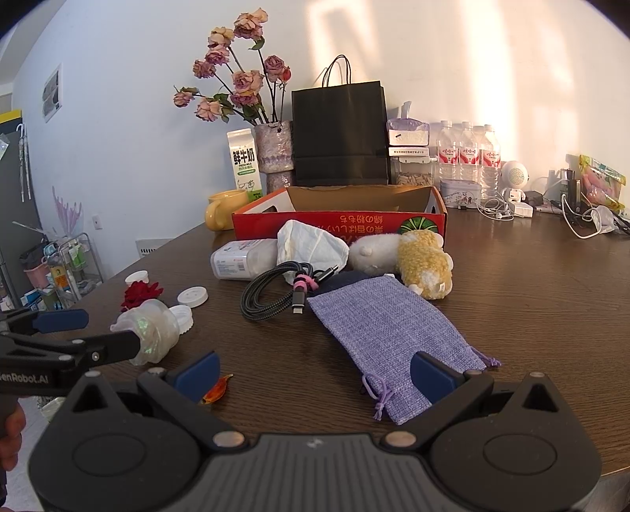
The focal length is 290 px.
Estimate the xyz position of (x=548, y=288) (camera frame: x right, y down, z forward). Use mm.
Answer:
(310, 5, 300)

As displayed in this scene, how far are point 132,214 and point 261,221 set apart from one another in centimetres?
117.8

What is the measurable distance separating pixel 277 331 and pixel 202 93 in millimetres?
1000

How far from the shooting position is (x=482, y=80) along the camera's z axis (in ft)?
1.881

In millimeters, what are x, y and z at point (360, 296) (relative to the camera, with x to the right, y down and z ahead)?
(41, 12, 266)

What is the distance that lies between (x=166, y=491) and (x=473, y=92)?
0.929 metres

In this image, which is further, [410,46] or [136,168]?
[136,168]

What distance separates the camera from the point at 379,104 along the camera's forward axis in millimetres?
618

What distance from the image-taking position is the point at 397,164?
2.235 feet

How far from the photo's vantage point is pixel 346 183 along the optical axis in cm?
75.2

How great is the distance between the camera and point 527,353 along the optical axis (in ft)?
0.706

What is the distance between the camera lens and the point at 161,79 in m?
0.857

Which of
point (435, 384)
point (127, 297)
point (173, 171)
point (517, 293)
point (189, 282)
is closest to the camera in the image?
point (435, 384)

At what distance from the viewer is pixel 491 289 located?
316 mm

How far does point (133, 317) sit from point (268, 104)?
786mm

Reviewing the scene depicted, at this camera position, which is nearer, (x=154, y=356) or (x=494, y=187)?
(x=154, y=356)

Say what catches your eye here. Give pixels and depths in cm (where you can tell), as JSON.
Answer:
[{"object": "purple pouch", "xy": [388, 335], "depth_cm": 22.3}, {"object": "coiled cable", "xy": [275, 294]}]

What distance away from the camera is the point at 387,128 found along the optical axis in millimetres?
632
